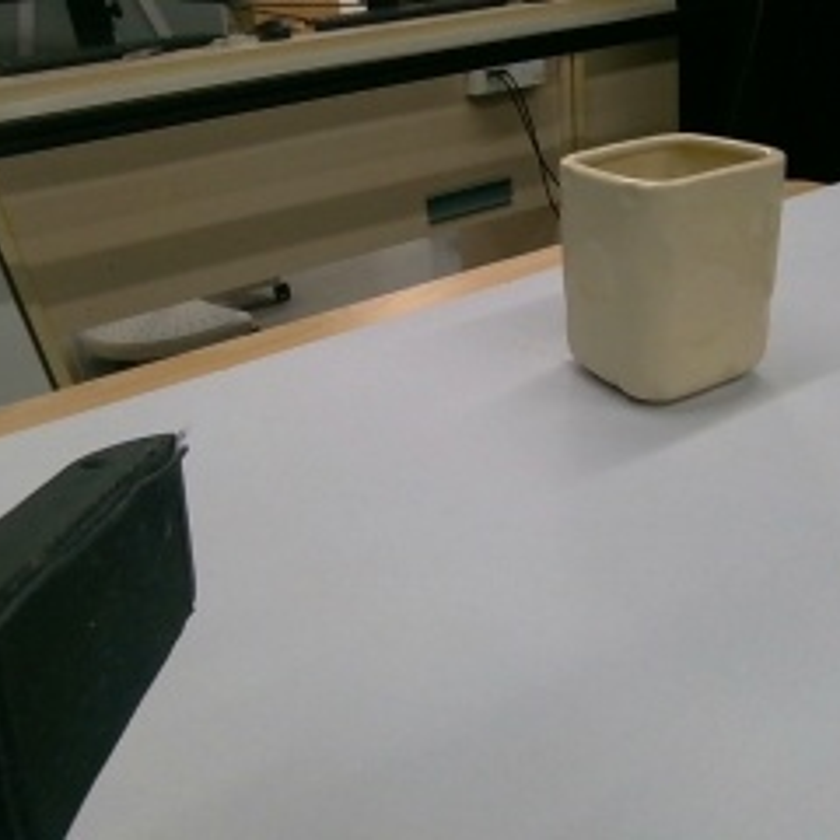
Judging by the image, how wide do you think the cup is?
roughly 3.8 inches
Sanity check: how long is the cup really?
Somewhere around 5.4 inches.
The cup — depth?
Around 12.7 inches.
